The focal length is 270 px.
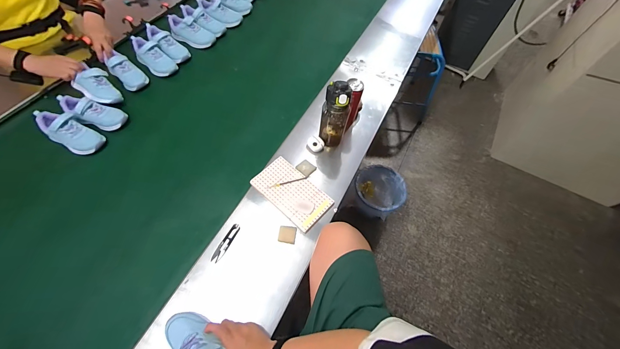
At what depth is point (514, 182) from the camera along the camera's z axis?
1.712 m

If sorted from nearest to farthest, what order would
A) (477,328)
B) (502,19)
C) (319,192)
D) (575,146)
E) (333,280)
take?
(333,280), (319,192), (477,328), (575,146), (502,19)

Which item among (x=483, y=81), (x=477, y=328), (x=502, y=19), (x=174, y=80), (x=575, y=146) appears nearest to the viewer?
(x=174, y=80)

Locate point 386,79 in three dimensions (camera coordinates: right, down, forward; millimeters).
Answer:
(296, -369, 1056)

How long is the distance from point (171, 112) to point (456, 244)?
1.535 m

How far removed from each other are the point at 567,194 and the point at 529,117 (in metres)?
0.517

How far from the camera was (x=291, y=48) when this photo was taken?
117.8 cm

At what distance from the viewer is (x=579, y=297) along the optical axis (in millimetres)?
1407

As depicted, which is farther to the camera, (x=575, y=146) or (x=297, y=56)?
(x=575, y=146)

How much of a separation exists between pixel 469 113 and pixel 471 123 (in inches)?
3.47

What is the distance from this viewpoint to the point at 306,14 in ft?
4.288

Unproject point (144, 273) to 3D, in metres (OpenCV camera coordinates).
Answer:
(-0.405, 0.242, 0.666)

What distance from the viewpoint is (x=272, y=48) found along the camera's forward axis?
3.799 ft

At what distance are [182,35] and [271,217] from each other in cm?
83.7

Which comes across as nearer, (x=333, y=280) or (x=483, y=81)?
(x=333, y=280)

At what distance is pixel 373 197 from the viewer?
144.9cm

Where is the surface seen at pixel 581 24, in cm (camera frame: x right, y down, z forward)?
(142.6, -78.9, 143.2)

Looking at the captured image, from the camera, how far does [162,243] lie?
70.4cm

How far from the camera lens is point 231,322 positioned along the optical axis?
56.5 centimetres

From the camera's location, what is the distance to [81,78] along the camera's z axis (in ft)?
2.848

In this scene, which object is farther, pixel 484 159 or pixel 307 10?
pixel 484 159

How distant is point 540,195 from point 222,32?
1.958 metres

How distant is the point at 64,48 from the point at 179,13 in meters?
0.440
